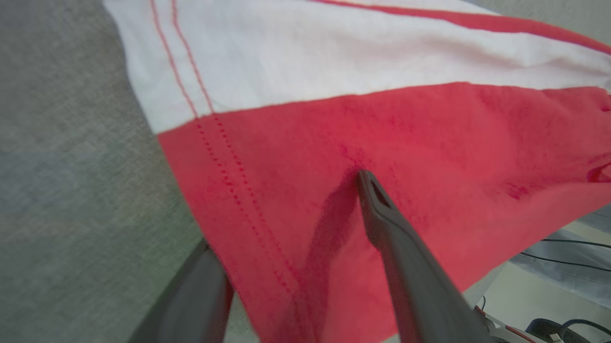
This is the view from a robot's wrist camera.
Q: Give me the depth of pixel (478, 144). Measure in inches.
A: The camera is 5.7in from pixel (478, 144).
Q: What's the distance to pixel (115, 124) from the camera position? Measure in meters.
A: 0.083m.
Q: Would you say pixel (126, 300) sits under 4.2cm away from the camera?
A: No.
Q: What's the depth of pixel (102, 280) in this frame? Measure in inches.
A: Pixel (102, 280) sits about 3.4in away.
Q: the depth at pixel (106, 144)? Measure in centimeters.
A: Around 8.3cm.
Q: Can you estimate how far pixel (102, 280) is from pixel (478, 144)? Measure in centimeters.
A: About 20.6cm apart.
